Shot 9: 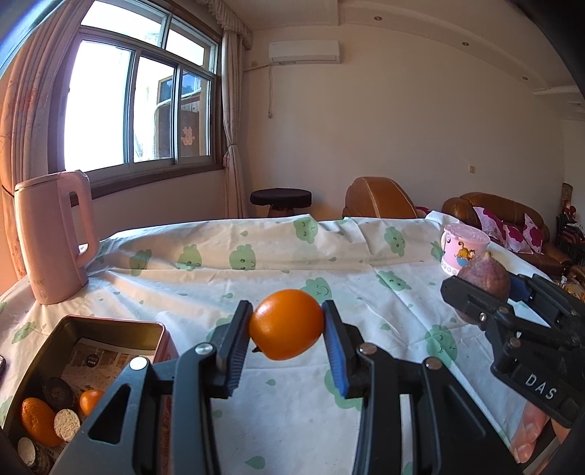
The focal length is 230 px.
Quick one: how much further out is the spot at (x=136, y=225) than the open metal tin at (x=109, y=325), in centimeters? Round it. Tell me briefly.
Looks like 102 cm.
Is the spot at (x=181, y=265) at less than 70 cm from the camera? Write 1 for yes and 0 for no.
1
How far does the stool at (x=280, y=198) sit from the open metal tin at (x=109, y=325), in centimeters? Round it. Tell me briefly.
Straight line: 190 cm.
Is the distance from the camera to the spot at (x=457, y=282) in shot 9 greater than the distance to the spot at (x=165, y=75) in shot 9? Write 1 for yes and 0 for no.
0
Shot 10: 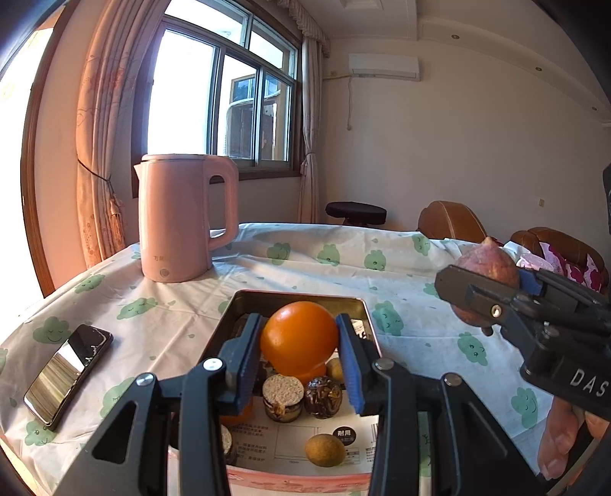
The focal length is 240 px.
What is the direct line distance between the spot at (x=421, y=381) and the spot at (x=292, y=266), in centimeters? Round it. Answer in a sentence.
I'd say 36 cm.
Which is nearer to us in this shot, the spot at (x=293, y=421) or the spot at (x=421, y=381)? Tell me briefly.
Closer: the spot at (x=421, y=381)
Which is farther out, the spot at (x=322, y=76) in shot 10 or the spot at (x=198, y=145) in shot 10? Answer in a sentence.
It would be the spot at (x=322, y=76) in shot 10.
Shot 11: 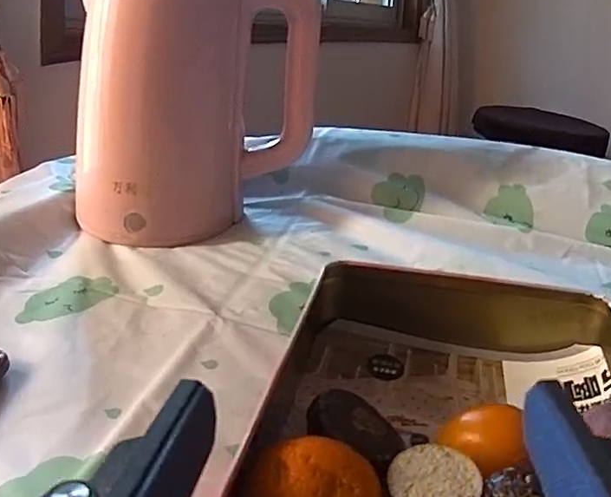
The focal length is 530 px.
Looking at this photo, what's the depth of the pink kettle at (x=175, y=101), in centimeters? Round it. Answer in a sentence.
The pink kettle at (x=175, y=101) sits about 35 cm away.
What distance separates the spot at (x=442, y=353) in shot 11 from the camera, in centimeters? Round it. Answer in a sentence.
The depth is 27 cm.
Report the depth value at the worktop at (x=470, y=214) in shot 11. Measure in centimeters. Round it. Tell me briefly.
42 cm from the camera.
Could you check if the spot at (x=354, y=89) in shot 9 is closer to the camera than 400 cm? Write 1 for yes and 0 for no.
1
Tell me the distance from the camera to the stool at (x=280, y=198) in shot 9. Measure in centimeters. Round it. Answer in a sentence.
The camera is 198 cm from the stool at (x=280, y=198) in shot 9.
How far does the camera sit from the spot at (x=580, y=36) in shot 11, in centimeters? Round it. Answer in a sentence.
The spot at (x=580, y=36) in shot 11 sits about 213 cm away.
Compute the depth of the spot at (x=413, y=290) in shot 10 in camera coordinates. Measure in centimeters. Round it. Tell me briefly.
About 37 cm from the camera.
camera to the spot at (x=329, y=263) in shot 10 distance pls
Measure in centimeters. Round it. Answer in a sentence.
The spot at (x=329, y=263) in shot 10 sits about 43 cm away.
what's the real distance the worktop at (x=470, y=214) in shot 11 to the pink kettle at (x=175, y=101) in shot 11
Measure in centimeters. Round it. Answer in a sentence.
They're about 25 cm apart.
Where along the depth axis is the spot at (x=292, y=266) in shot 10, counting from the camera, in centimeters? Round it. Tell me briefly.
About 42 cm from the camera.
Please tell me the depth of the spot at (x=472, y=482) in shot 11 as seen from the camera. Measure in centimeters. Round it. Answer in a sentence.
I'd estimate 16 cm.
